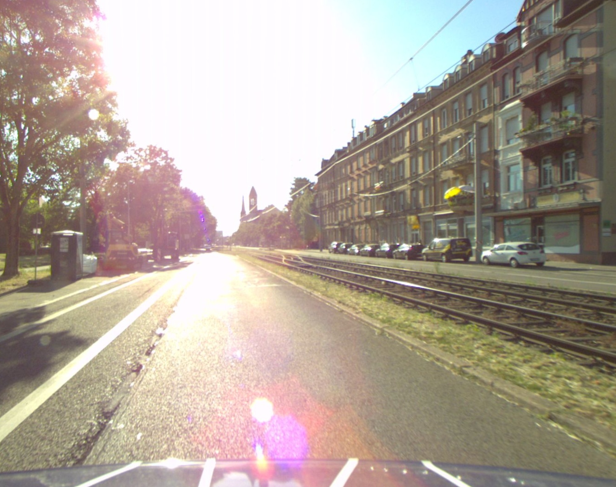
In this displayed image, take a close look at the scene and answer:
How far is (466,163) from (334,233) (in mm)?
41911

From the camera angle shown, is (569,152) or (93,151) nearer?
(93,151)

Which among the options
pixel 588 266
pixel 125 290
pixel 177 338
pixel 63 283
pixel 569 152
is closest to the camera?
pixel 177 338

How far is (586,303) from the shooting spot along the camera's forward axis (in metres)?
12.3

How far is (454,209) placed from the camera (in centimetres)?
4119

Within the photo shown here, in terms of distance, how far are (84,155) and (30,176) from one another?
2.65 metres

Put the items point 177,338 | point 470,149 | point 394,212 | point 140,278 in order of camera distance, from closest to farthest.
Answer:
point 177,338 < point 140,278 < point 470,149 < point 394,212

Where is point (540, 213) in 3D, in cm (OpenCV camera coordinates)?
(1464, -198, 3222)

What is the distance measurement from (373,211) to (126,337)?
56609 millimetres

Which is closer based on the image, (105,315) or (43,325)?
(43,325)

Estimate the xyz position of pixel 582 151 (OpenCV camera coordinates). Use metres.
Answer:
(15.63, -5.45, 29.70)

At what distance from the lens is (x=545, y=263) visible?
28267 millimetres

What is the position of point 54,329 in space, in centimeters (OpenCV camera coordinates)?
(-541, 185, 797)

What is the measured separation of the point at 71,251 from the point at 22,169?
164 inches

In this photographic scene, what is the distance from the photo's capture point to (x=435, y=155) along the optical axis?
4605 cm

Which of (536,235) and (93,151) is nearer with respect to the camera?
(93,151)

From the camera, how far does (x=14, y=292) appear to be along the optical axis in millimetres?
13473

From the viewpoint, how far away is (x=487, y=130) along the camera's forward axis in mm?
38538

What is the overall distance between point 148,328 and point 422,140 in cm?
4465

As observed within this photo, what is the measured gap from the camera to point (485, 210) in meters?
38.6

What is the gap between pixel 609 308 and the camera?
11.7m

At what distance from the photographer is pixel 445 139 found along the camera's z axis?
145ft

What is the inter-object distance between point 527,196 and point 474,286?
67.2ft
